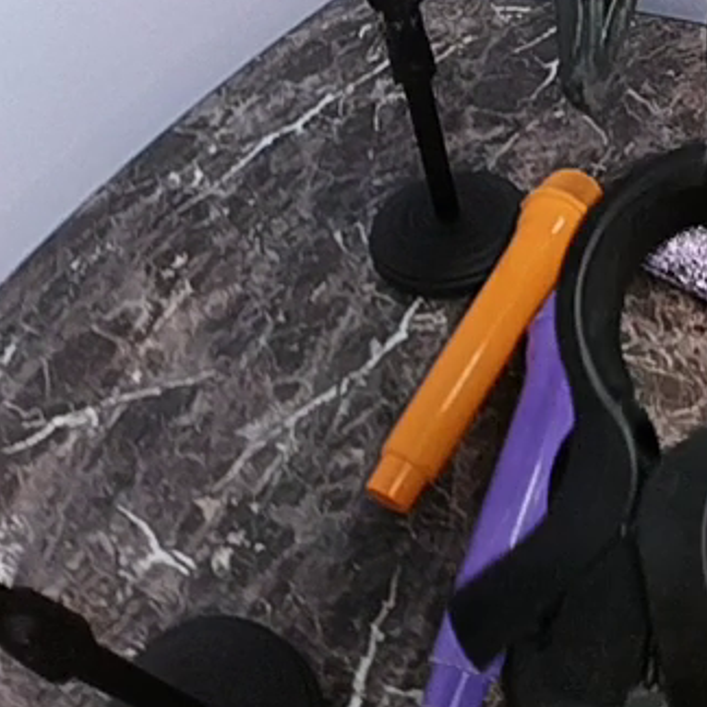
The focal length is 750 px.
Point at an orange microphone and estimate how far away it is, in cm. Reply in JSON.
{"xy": [446, 404], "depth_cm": 38.3}
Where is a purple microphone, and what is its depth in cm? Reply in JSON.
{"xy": [513, 505], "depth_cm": 33.7}
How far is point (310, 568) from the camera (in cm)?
36.6
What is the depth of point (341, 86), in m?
0.658
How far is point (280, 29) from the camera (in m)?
0.784
